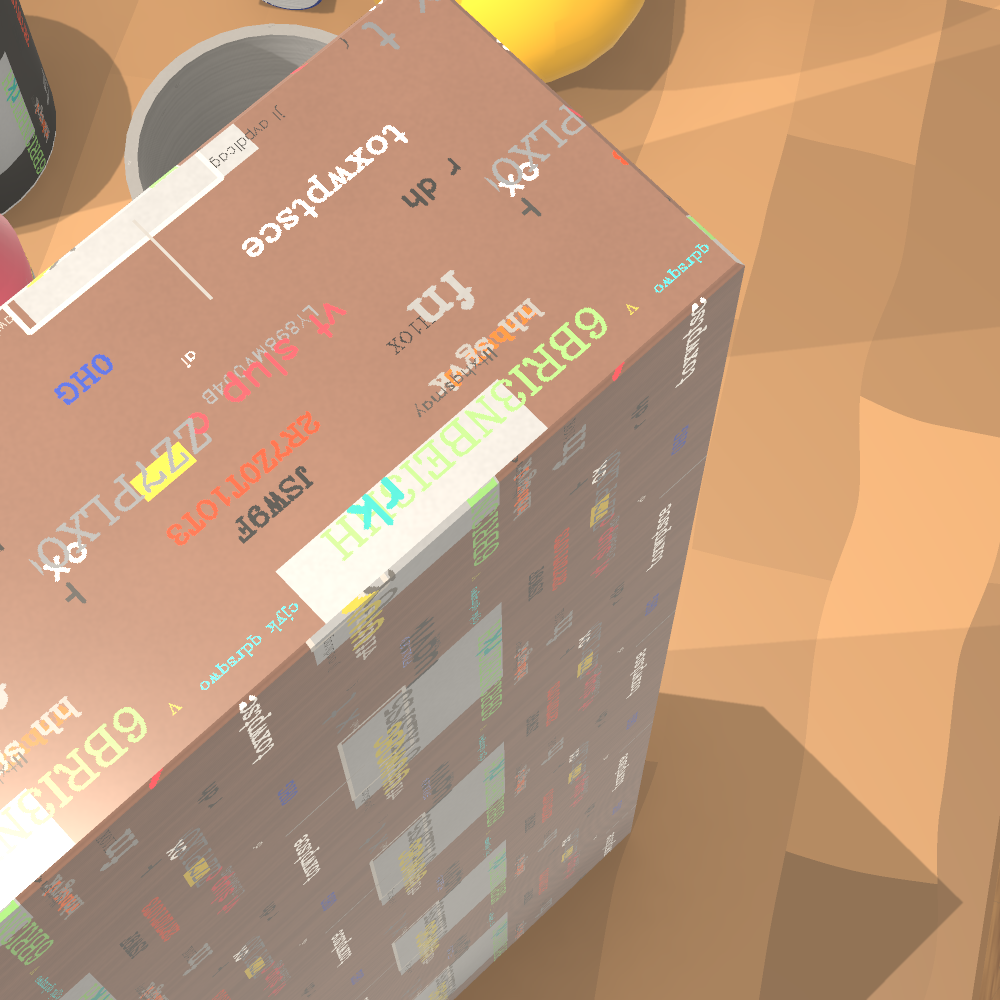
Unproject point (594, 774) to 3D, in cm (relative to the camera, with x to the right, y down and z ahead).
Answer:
(1.9, 5.5, 47.7)

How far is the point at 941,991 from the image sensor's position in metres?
0.563

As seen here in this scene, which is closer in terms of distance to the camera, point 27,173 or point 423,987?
point 423,987

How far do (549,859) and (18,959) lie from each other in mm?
249

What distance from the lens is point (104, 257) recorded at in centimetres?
28.9

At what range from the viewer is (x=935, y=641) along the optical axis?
594mm

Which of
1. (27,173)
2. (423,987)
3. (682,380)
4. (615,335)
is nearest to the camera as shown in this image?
(615,335)

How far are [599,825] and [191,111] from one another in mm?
194

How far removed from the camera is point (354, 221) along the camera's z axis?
0.952 feet

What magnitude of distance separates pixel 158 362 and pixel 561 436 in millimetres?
49

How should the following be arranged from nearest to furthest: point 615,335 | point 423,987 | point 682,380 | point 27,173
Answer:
point 615,335, point 682,380, point 423,987, point 27,173

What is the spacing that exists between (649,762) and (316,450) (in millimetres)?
318

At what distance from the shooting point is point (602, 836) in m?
0.548

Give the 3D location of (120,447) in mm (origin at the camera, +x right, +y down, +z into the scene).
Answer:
(-45, -6, 280)

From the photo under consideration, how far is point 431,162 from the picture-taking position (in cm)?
29.3

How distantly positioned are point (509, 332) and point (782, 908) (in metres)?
0.317

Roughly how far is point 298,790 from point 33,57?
35.0 centimetres

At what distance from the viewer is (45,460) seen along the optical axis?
0.279 m

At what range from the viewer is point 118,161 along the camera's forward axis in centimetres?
64.5

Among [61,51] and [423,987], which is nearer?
[423,987]

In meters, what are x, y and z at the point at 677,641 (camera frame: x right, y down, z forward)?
(0.045, 0.036, 0.595)

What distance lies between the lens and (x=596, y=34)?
2.005ft

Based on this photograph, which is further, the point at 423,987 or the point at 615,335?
the point at 423,987
